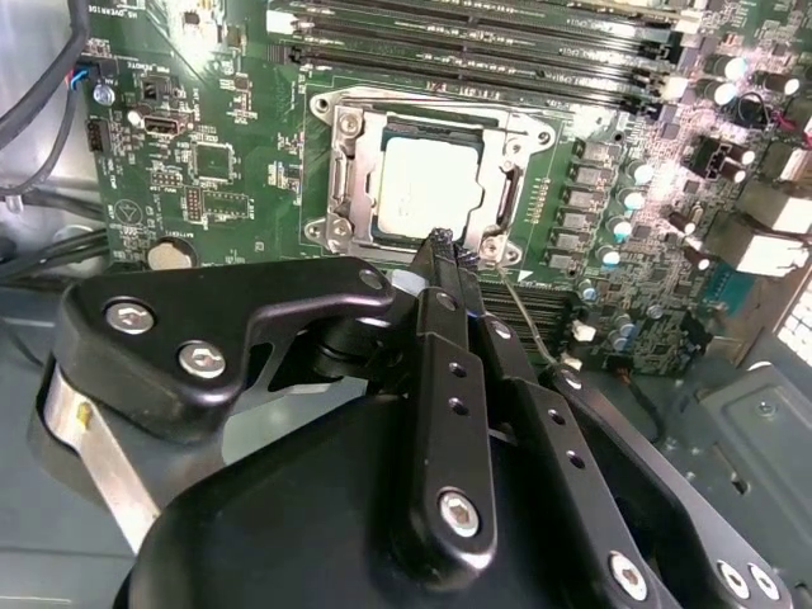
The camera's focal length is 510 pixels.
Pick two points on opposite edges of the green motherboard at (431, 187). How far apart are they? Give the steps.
True span ≈ 28.9 cm
Opposite edges: (100, 187), (745, 187)
Span in pixels = 745 - 100 = 645 px
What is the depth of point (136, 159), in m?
0.216
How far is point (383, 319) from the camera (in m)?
0.110
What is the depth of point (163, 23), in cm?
18.9
